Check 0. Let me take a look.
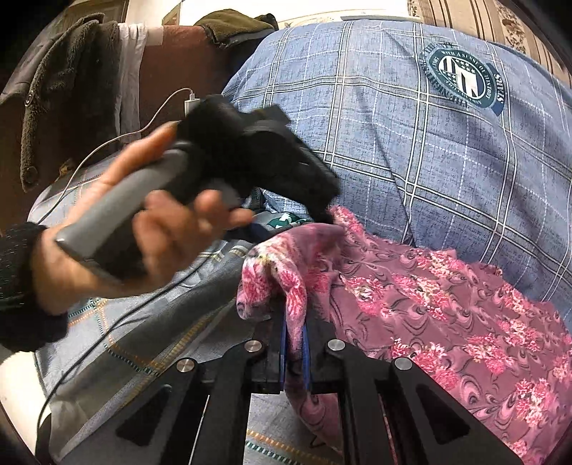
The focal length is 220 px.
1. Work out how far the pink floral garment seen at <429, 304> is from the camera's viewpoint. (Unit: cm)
19.4 centimetres
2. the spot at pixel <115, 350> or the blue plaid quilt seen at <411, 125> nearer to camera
the spot at pixel <115, 350>
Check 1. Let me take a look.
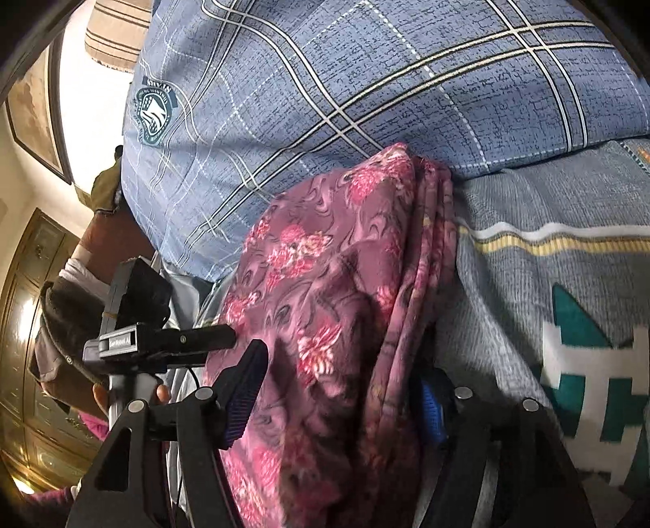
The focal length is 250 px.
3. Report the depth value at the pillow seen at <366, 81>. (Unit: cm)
13.3 centimetres
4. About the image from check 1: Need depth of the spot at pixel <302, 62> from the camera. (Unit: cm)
14.2 centimetres
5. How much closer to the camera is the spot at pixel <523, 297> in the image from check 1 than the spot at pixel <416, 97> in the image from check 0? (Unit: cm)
16.3 centimetres
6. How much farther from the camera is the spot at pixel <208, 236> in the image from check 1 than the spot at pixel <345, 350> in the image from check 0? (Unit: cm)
35.0 centimetres
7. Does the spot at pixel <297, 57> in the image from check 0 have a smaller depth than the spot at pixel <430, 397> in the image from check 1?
no
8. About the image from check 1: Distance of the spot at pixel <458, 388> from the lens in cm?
7.5 centimetres
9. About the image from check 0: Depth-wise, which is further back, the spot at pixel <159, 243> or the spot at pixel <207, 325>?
the spot at pixel <207, 325>
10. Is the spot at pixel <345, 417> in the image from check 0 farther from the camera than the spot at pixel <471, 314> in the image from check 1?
no
